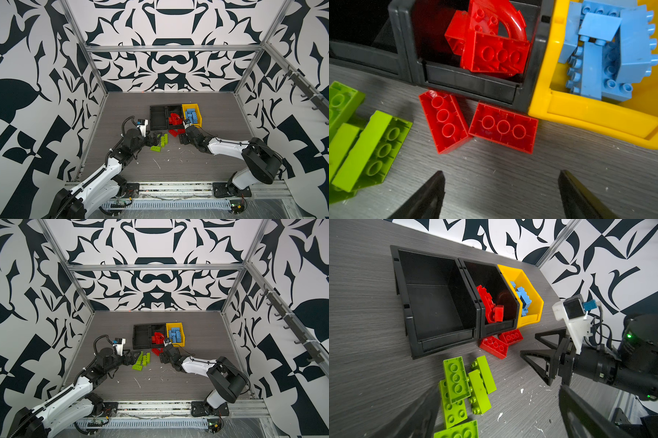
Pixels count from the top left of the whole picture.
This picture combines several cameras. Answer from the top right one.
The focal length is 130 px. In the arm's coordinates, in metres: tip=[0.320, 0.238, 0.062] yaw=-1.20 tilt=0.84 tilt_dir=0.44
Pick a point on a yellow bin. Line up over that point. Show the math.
Yellow bin: at (589, 112)
Where the gripper would land: (505, 170)
Error right in the picture ~ 0.077 m
Error up in the picture ~ 0.045 m
Picture right, in the arm's axes = (cos(yaw), sin(yaw)) = (cos(-1.20), sin(-1.20)) = (0.362, -0.932)
Picture up, in the arm's axes = (-sin(yaw), cos(yaw)) = (0.932, 0.362)
Move = error right * picture right + error up * picture up = 0.077 * (0.362, -0.932) + 0.045 * (0.932, 0.362) = (0.070, -0.055) m
New position = tip + move = (0.320, 0.238) + (0.070, -0.055) = (0.390, 0.183) m
Length of the move = sqrt(0.070**2 + (-0.055)**2) = 0.089 m
Lined up to begin with (within 0.02 m)? 0.089 >= 0.02, so no
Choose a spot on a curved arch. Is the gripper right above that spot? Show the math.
Curved arch: at (512, 20)
Where the gripper would land: (505, 170)
Error right in the picture ~ 0.012 m
Error up in the picture ~ 0.153 m
Picture right, in the arm's axes = (cos(yaw), sin(yaw)) = (cos(-1.20), sin(-1.20)) = (0.362, -0.932)
Picture up, in the arm's axes = (-sin(yaw), cos(yaw)) = (0.932, 0.362)
Move = error right * picture right + error up * picture up = 0.012 * (0.362, -0.932) + 0.153 * (0.932, 0.362) = (0.147, 0.044) m
New position = tip + move = (0.320, 0.238) + (0.147, 0.044) = (0.467, 0.282) m
Length of the move = sqrt(0.147**2 + 0.044**2) = 0.153 m
Lined up (within 0.02 m)? 0.153 >= 0.02, so no
